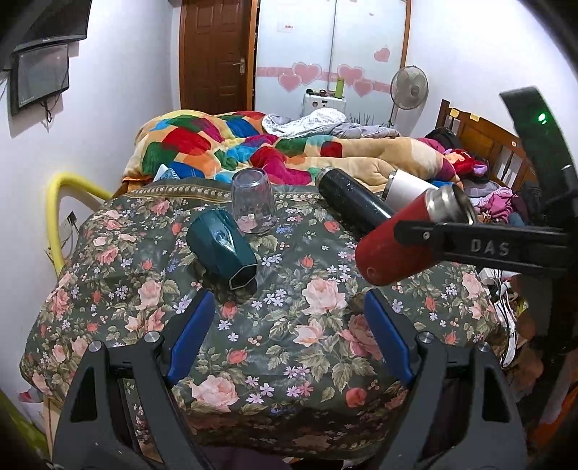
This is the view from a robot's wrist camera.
hey which is further back, the spot at pixel (225, 406) or the spot at pixel (400, 297)
The spot at pixel (400, 297)

Find the distance between the spot at pixel (457, 250) and the camera.
8.9 centimetres

What is the depth value of the spot at pixel (439, 180)?
70.8 centimetres

the depth at the spot at pixel (194, 404)?
15.9 centimetres

Give an estimate of the distance between the spot at pixel (194, 404) and the spot at pixel (225, 406).
3.3 centimetres

